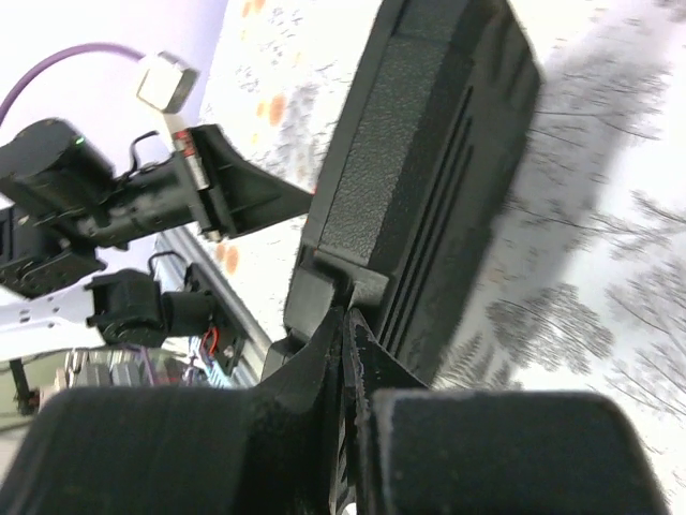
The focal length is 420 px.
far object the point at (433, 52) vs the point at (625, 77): the point at (625, 77)
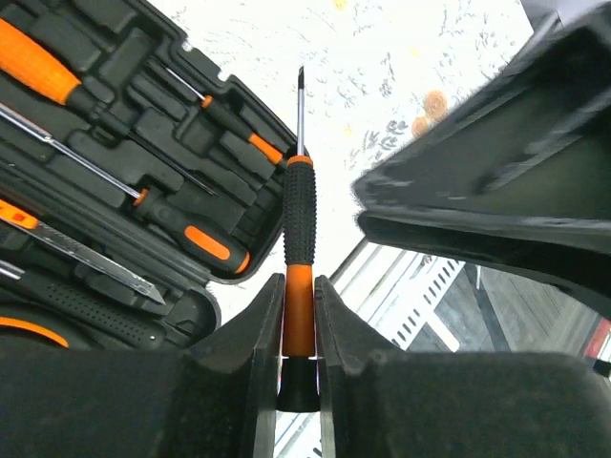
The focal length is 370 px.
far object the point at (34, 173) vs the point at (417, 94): the point at (417, 94)
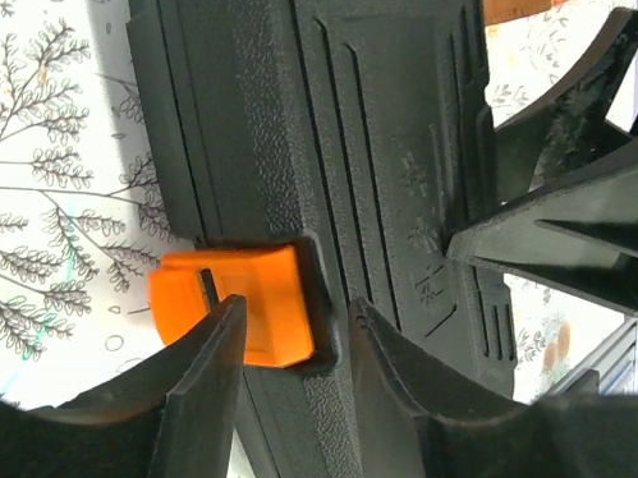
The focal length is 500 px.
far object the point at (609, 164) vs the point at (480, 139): the point at (480, 139)
